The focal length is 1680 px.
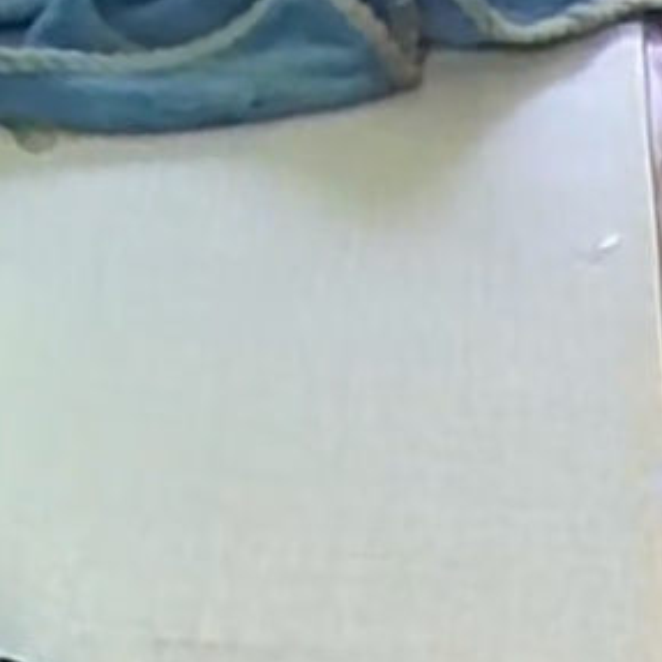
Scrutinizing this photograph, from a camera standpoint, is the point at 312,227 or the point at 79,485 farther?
the point at 312,227

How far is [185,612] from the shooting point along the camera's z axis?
0.515m

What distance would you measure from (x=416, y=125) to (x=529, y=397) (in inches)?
5.90

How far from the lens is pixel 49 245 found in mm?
626

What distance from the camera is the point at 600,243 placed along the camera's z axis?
64.6 centimetres

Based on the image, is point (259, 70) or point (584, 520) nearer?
point (584, 520)

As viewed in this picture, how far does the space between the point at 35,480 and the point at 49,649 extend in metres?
0.065

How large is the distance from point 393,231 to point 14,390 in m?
0.155

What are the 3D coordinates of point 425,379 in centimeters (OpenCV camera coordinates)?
(3.3, 1.7, 59.2)

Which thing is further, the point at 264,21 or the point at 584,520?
the point at 264,21

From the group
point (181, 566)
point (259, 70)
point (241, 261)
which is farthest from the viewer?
point (259, 70)

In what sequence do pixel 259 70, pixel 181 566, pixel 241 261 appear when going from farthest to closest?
pixel 259 70, pixel 241 261, pixel 181 566

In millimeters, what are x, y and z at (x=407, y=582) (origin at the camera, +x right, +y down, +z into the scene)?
(24, 79, 524)

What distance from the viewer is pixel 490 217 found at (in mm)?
652

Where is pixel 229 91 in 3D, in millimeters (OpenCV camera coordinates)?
(-40, -96, 690)

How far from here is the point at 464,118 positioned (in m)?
0.698

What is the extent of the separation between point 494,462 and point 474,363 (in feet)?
0.150

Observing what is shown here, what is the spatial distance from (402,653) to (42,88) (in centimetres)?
28.8

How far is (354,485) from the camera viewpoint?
21.68 inches

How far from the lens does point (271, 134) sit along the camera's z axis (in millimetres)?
679

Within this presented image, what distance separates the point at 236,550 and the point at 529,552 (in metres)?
0.095

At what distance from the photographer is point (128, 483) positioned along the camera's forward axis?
0.551m

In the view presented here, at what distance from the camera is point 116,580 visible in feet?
1.722
